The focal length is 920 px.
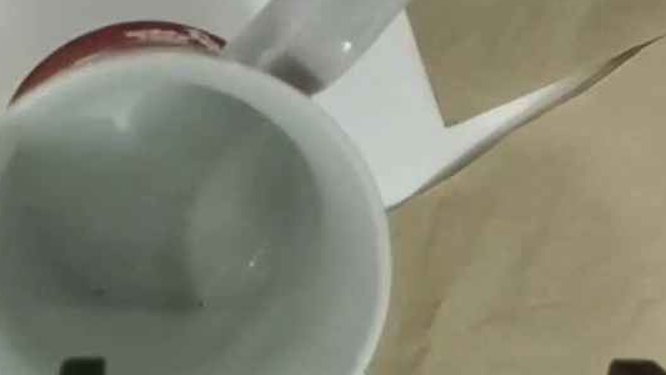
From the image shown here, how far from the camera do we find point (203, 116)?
262 mm

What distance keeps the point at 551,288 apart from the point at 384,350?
0.06m

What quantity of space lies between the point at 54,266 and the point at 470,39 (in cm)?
13.7

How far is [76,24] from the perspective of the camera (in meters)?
0.25

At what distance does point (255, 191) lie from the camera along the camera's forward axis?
272 mm

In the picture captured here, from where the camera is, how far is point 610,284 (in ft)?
1.04

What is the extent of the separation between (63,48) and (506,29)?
0.13m

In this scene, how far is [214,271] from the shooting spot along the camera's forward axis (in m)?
0.28

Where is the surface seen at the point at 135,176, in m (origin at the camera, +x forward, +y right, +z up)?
(0.263, -0.057, 0.003)

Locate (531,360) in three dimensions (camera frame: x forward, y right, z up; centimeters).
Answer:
(31.8, 6.5, -5.8)

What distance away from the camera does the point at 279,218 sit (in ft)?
0.89

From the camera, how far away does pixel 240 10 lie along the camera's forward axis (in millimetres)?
263

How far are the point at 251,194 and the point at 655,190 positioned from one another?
0.423 feet

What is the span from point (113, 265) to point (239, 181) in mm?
45

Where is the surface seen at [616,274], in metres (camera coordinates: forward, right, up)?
(0.316, 0.090, -0.029)

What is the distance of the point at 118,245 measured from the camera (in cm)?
26.7

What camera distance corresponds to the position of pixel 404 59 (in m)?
0.28

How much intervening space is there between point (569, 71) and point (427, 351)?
96mm
